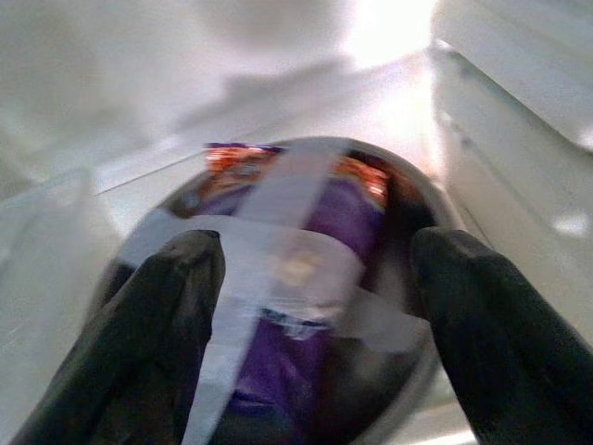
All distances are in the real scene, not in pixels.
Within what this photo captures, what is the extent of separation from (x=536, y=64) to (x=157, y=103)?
238mm

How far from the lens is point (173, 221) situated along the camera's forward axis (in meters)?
0.200

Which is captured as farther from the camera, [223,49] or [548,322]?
[223,49]

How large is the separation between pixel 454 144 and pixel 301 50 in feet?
0.415

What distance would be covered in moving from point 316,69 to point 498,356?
0.241 m

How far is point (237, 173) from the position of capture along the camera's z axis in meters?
0.200

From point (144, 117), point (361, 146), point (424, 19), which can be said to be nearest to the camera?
point (361, 146)

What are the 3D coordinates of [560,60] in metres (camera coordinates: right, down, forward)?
(0.098, -0.059, 0.140)

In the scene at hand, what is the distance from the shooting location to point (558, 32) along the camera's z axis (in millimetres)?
137

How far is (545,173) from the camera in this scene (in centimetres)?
17.4

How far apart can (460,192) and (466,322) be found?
0.247 m

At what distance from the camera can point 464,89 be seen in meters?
0.227

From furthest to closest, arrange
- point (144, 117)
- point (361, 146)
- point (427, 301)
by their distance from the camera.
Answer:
1. point (144, 117)
2. point (361, 146)
3. point (427, 301)

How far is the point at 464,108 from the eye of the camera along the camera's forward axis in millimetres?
237

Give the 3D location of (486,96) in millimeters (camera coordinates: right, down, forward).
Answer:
(105, -67, 207)

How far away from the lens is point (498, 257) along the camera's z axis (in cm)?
7.5

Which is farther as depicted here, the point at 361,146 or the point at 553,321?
the point at 361,146

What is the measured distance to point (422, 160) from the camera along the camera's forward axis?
1.061 feet

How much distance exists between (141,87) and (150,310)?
24.6 cm

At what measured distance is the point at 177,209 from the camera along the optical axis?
0.206m

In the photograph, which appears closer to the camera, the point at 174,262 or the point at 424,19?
the point at 174,262

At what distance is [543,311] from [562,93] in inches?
4.72

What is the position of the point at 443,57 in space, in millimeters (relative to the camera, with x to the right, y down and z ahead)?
(93, -101, 237)
